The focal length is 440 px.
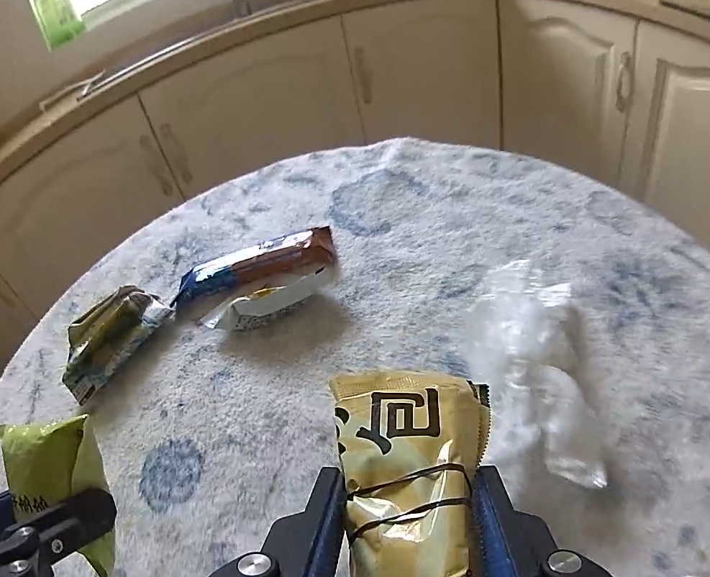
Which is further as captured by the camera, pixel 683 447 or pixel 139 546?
pixel 139 546

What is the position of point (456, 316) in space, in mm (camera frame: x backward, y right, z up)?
(-221, 51, -14)

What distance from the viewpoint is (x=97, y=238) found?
81.6 centimetres

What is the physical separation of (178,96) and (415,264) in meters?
0.73

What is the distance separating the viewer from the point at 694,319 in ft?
0.61

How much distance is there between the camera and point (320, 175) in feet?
1.18

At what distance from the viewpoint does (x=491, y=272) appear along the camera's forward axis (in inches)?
9.40

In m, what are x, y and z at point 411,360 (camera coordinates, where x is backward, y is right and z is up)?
(-0.207, 0.027, -0.034)

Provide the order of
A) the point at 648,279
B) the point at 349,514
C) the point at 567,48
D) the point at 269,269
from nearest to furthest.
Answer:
the point at 349,514, the point at 648,279, the point at 269,269, the point at 567,48

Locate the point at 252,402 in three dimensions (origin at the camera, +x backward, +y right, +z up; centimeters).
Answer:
(-21.0, -5.1, -5.5)

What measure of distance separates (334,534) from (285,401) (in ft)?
0.40

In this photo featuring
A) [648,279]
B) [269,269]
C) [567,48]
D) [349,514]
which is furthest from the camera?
[567,48]

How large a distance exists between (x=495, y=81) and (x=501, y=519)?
48.50 inches

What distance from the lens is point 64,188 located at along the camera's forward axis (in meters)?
0.72

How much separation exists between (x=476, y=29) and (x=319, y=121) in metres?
0.47

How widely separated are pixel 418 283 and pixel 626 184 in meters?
0.91

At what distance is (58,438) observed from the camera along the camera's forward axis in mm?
133

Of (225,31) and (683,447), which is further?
(225,31)

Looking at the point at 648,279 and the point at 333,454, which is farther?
the point at 648,279

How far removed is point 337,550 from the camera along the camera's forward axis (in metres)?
0.09

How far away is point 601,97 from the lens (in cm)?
83.3

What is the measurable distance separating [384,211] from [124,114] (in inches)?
26.97

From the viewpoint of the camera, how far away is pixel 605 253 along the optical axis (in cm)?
23.2
